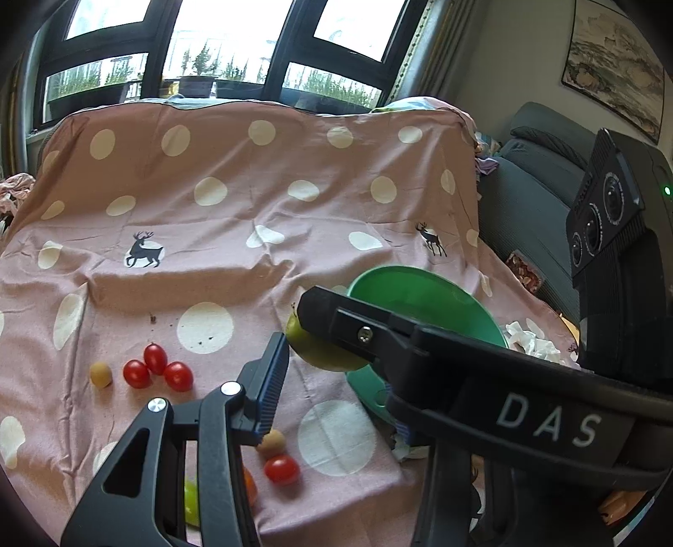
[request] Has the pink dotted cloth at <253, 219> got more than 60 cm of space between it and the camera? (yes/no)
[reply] No.
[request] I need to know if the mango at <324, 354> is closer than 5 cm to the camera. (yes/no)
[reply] No.
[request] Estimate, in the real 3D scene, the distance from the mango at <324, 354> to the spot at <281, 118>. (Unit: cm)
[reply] Around 60.4 cm.
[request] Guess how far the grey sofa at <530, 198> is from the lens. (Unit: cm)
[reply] Around 63.7 cm.
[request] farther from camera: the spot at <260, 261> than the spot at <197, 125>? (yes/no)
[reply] No.
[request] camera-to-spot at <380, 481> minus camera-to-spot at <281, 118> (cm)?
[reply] Around -37.8 cm.
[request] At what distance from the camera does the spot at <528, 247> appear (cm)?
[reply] Around 58.5 cm.
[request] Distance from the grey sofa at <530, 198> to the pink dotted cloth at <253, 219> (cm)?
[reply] Around 81.7 cm.
